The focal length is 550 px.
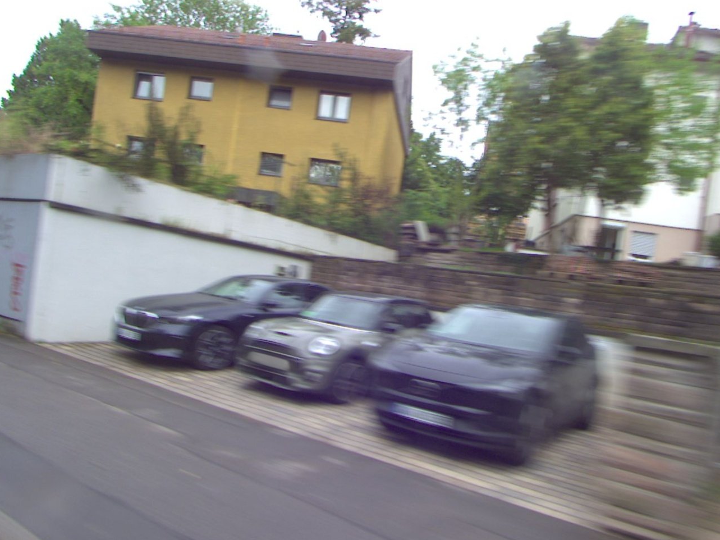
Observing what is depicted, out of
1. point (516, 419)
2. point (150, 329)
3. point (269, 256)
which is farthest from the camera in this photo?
point (269, 256)

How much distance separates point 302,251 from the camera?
14.1 metres

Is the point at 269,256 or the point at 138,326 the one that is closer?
the point at 138,326

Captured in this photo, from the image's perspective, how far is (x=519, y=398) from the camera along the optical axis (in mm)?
5061

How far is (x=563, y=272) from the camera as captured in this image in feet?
33.5

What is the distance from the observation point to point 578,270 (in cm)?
1020

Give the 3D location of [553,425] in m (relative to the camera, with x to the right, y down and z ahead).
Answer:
(2.11, 1.63, 5.89)

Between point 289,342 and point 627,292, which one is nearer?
point 289,342

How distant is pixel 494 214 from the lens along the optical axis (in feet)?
79.1

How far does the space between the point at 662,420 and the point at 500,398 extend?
157 centimetres

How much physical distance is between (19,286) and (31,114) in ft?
10.1

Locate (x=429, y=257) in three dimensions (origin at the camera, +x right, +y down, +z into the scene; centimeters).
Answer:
(210, -34, 1683)

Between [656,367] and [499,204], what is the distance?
20.8 metres

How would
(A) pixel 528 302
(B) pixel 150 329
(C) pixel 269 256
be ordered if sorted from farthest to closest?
(C) pixel 269 256 > (A) pixel 528 302 > (B) pixel 150 329

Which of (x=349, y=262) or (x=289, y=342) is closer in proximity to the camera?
(x=289, y=342)

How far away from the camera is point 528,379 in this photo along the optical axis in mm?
5190

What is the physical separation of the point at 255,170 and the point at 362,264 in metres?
11.4

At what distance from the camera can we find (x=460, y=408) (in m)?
5.05

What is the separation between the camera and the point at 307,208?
1433cm

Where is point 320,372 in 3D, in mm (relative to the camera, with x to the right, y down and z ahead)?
(-493, 1238, 6872)

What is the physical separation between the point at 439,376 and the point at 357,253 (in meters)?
10.7

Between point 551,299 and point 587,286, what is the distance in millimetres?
682

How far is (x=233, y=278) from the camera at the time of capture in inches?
475
